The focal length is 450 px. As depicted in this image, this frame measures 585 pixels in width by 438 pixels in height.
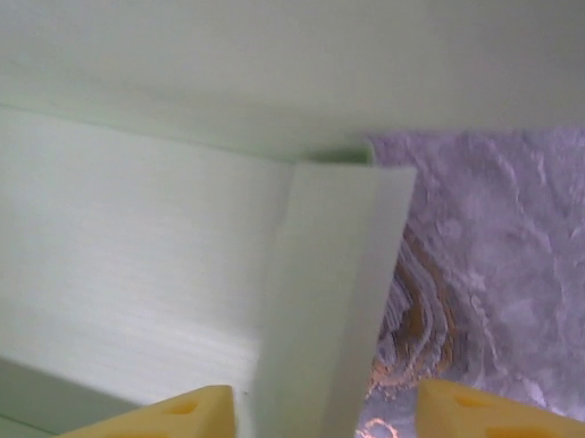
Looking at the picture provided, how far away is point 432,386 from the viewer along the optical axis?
0.271 feet

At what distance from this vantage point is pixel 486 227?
115 mm

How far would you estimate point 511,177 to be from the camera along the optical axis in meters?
0.113

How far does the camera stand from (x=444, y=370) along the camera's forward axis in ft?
0.388

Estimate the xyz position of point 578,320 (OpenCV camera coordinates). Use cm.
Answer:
(7.5, 2.7, 11.0)

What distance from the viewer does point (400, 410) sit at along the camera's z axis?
0.397ft

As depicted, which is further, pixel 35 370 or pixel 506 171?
pixel 35 370

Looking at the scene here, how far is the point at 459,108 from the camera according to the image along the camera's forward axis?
0.379ft

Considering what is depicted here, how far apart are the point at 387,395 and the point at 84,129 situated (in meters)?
0.120

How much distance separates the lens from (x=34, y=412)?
0.147 m

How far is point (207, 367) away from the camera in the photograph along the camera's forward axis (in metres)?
0.133

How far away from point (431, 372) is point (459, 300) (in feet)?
0.072

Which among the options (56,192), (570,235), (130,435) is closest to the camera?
(130,435)

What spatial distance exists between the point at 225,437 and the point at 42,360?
92mm

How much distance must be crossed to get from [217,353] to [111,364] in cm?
3.6

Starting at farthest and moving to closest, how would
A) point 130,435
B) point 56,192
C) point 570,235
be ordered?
1. point 56,192
2. point 570,235
3. point 130,435

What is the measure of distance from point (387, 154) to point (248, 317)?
0.061m

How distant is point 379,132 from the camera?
0.121m

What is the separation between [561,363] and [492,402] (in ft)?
0.169

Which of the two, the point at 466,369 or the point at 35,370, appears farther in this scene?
the point at 35,370

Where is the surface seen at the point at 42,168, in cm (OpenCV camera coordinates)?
(-7.8, -1.6, 14.5)

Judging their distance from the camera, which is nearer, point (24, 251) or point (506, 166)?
point (506, 166)

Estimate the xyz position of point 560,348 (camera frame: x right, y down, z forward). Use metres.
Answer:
(0.071, 0.034, 0.111)
